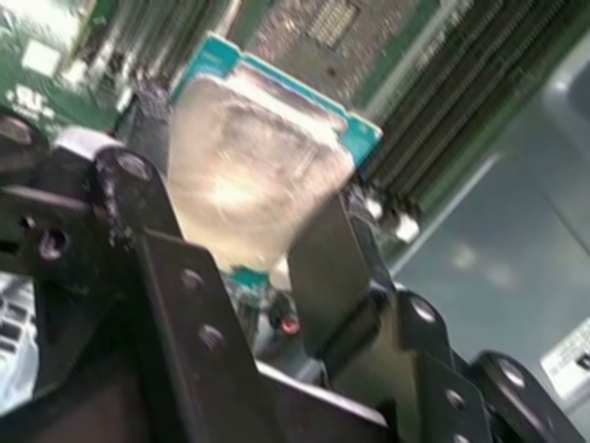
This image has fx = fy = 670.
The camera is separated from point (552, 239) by 9.9 inches.
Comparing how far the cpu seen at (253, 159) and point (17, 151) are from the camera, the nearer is point (17, 151).
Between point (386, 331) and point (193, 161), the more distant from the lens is point (193, 161).
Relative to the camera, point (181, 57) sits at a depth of 10.2 inches.
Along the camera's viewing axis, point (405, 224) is 11.9 inches out.
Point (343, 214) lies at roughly 5.8 inches from the camera.
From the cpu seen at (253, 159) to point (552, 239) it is 5.8 inches.
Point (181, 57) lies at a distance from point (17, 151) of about 6.8 inches.
